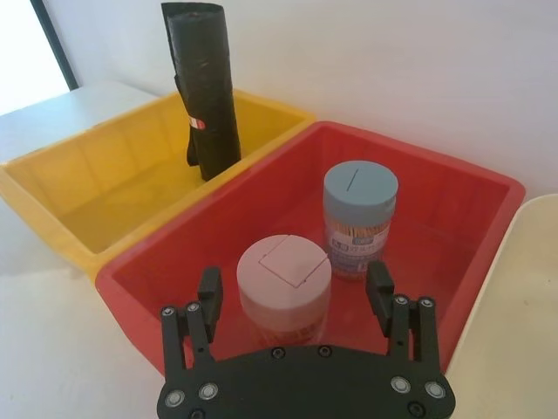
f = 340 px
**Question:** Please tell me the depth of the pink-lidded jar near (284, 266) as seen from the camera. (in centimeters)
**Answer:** Estimated at 17.6 centimeters.

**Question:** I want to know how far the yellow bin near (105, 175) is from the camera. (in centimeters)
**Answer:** Roughly 36.5 centimeters from the viewpoint.

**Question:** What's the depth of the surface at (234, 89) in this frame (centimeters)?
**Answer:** Its depth is about 40.1 centimeters.

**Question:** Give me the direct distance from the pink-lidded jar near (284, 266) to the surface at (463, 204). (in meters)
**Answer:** I get 0.177 meters.

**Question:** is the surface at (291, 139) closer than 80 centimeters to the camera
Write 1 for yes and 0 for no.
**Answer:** 1

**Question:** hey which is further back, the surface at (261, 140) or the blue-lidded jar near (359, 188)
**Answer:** The more distant is the surface at (261, 140).

